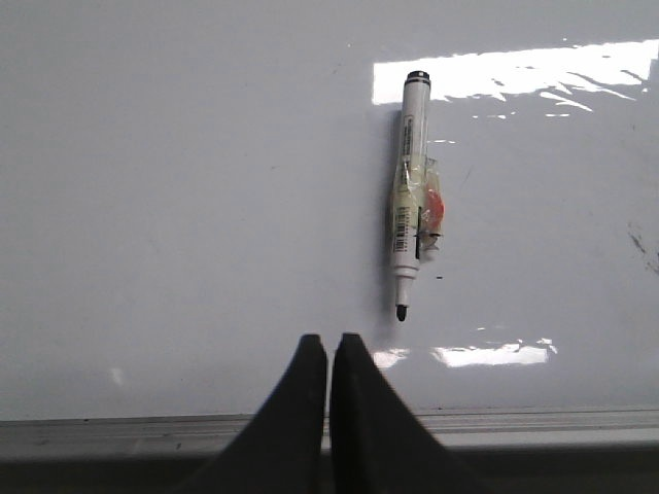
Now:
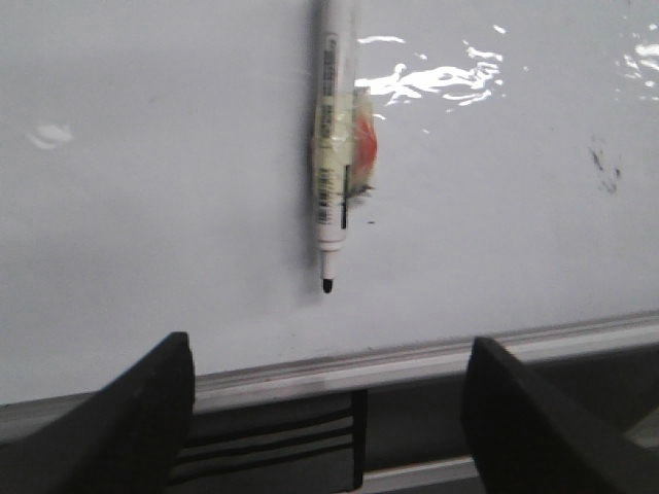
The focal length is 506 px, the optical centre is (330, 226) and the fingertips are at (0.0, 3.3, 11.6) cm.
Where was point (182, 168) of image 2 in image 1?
[286, 216]
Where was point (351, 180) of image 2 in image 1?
[423, 223]
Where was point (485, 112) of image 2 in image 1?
[532, 197]
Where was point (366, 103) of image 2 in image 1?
[434, 174]
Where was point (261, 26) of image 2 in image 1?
[357, 123]
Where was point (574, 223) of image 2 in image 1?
[628, 298]
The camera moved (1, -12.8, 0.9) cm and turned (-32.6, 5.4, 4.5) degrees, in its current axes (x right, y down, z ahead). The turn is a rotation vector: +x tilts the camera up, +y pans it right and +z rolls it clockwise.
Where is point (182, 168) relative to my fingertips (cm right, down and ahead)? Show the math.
In image 1: (286, 216)
Lens distortion: small
Without the rotation = (286, 216) rotated by (32.6, -5.4, -4.5) degrees = (208, -108)
Parallax in y = -108 − 168 = -276 px
Pixels from centre = -108 − 226 = -334 px
Depth = (focal length × move down − pixels from centre × move ahead) ÷ parallax = (506 × (-12.8) − (-334) × 0.9) ÷ (-276) = (-6476.8 − (-300.6)) ÷ (-276) = -6176.2 ÷ (-276) = 22.4 cm
Right of the camera = (x − centre x) × depth ÷ focal length = (182 − 330) × 22.4 ÷ 506 = -6.6 cm
Down from the camera = (y − centre y) × depth ÷ focal length = (168 − 226) × 22.4 ÷ 506 = -2.6 cm
From the fingertips = (right, down, depth) − fingertips = (-6.6, -2.6, 22.4) − (0.0, 3.3, 11.6) = (-6.6, -5.9, 10.8) cm
Would the fingertips close on that exact spot? no
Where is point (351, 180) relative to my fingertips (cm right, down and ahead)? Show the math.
In image 1: (423, 223)
Lens distortion: small
Without the rotation = (423, 223) rotated by (32.6, -5.4, -4.5) degrees = (373, -107)
Parallax in y = -107 − 180 = -287 px
Pixels from centre = -107 − 226 = -333 px
Depth = (focal length × move down − pixels from centre × move ahead) ÷ parallax = (506 × (-12.8) − (-333) × 0.9) ÷ (-287) = (-6476.8 − (-299.7)) ÷ (-287) = -6177.1 ÷ (-287) = 21.5 cm
Right of the camera = (x − centre x) × depth ÷ focal length = (351 − 330) × 21.5 ÷ 506 = 0.9 cm
Down from the camera = (y − centre y) × depth ÷ focal length = (180 − 226) × 21.5 ÷ 506 = -2.0 cm
From the fingertips = (right, down, depth) − fingertips = (0.9, -2.0, 21.5) − (0.0, 3.3, 11.6) = (0.9, -5.3, 9.9) cm
Would the fingertips close on that exact spot? no
